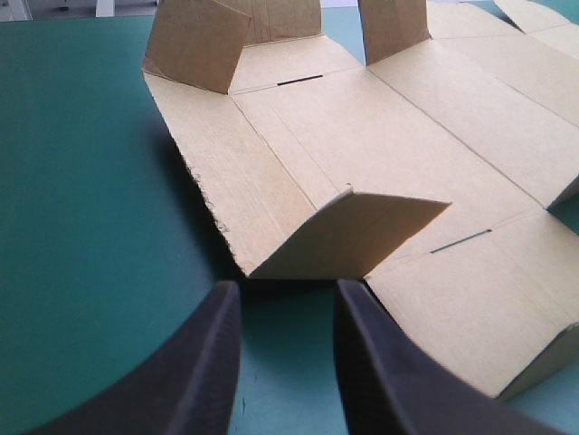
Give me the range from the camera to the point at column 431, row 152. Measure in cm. I'd estimate 44.0 centimetres.
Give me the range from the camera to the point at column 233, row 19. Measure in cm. I'd estimate 43.4 centimetres.
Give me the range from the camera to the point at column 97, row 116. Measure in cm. I'd estimate 48.1 centimetres.
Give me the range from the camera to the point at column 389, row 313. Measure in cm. I'd estimate 30.0 centimetres.
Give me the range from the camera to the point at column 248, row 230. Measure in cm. I'd estimate 31.1 centimetres.
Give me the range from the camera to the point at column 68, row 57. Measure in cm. I'd estimate 58.2 centimetres.
